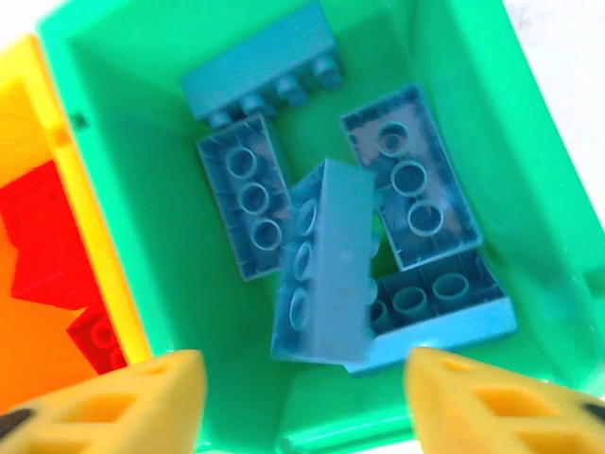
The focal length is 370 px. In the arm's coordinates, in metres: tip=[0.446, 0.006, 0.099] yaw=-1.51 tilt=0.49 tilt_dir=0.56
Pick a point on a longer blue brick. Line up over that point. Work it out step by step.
Longer blue brick: pixel (324, 295)
Where the gripper would land: (319, 343)
Gap right in the picture ≈ 0.001 m
Gap up in the picture ≈ 0.013 m
Picture right, in the arm's axes = (cos(yaw), sin(yaw)) = (cos(-1.51), sin(-1.51)) = (0.061, -0.998)
Picture up, in the arm's axes = (-sin(yaw), cos(yaw)) = (0.998, 0.061)
Move = gap right · picture right + gap up · picture up = 0.001 · (0.061, -0.998) + 0.013 · (0.998, 0.061) = (0.013, 0.000) m
New position = tip + move = (0.446, 0.006) + (0.013, 0.000) = (0.459, 0.006) m
Length of the move = √(0.013² + 0.000²) = 0.013 m
Lined up to begin with (within 0.02 m)? 0.013 < 0.02, so yes
